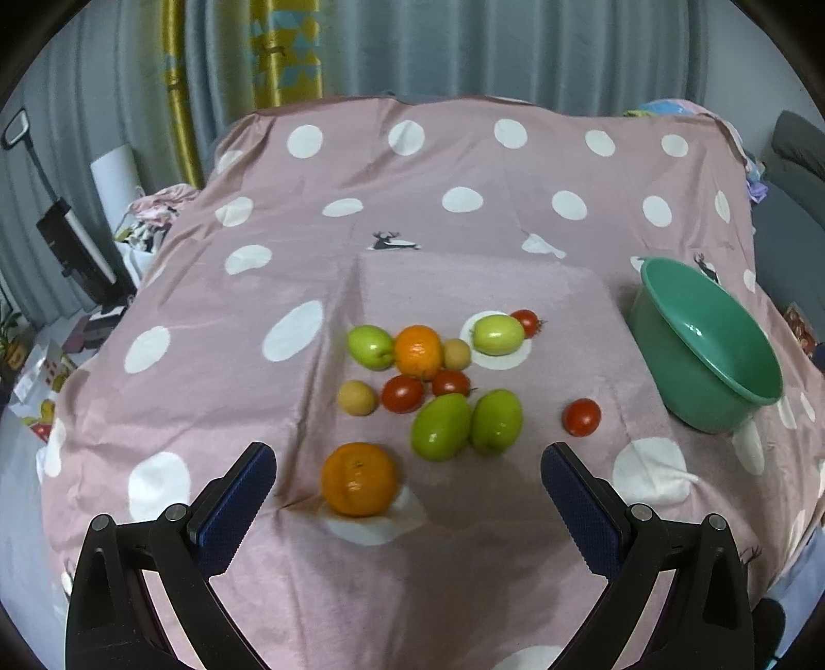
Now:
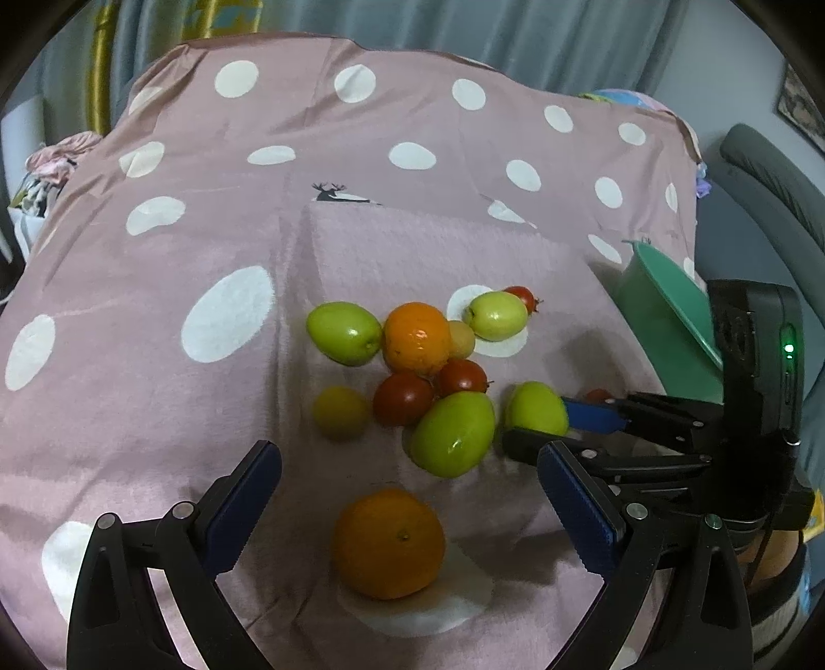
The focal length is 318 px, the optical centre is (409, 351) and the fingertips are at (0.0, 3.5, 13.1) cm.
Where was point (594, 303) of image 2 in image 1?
[601, 322]
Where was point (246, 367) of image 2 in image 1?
[297, 365]
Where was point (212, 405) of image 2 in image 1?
[275, 386]
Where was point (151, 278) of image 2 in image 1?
[243, 307]
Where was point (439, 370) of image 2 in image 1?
[431, 375]
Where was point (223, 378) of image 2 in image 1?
[284, 370]
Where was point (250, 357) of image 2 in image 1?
[301, 359]
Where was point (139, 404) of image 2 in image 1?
[226, 386]
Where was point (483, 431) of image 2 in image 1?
[456, 425]
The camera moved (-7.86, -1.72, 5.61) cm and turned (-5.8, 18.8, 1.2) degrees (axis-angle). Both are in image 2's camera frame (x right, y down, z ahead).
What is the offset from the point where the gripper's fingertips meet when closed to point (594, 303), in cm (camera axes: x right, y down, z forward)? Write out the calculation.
In image 1: (601, 322)
Lens distortion: noticeable, but triangulation still works here
Corrected for the turn = (601, 322) rotated by (5.8, -18.8, -1.2) degrees = (479, 292)
Parallax in x = 479 - 594 = -115 px
Pixels from centre = 479 - 409 = 70 px
Depth = (focal length * move right - pixels from centre * move ahead) / parallax = (318 * (-7.86) - 70 * 5.61) / (-115) = (-2499.48 - 392.7) / (-115) = -2892.18 / (-115) = 25.1 cm
Right of the camera ~ 16.8 cm
Down from the camera ~ -4.4 cm
Offset = (right, down, depth) - fingertips = (16.8, -4.4, 25.1) - (0.0, 3.5, 13.1) = (16.8, -7.9, 12.0) cm
Between the fingers? no
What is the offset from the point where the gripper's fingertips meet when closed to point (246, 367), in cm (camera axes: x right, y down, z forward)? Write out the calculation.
In image 1: (297, 365)
Lens distortion: too large to triangulate
Depth by eye ~ 14.0 cm
Right of the camera ~ -7.9 cm
Down from the camera ~ 0.8 cm
Offset = (right, down, depth) - fingertips = (-7.9, 0.8, 14.0) - (0.0, 3.5, 13.1) = (-7.9, -2.7, 0.9) cm
Between the fingers? no
